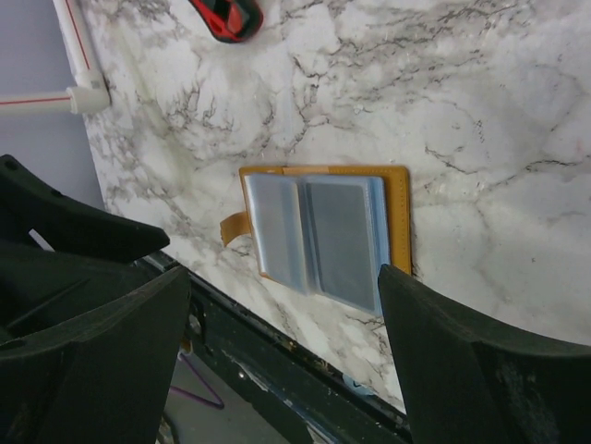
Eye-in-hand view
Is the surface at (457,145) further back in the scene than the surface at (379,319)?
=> No
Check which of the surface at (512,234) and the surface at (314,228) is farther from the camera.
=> surface at (314,228)
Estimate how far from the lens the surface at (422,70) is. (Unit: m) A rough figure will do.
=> 0.18
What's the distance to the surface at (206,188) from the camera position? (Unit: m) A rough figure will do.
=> 0.38
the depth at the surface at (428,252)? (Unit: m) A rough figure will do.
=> 0.21
